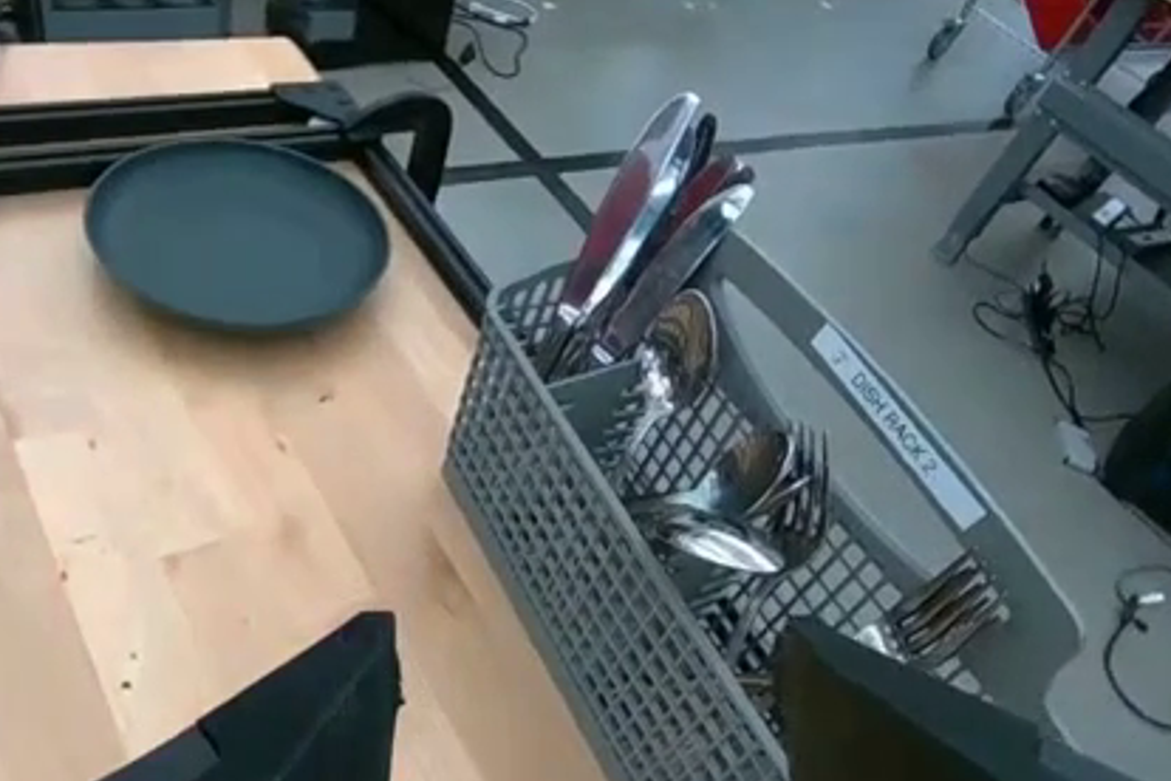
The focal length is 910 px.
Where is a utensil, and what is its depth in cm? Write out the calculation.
Location: (705, 227)
Edges: (594, 356), (746, 188)
Apparent size = sqrt((746 - 594)^2 + (356 - 188)^2) = 227 px
Real size ≈ 10.6 cm
Distance = focal length * real size / apparent size = 910 * 10.6 / 227 = 42.5 cm
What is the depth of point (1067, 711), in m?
1.659
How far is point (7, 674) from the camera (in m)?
0.409
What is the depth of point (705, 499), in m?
0.401
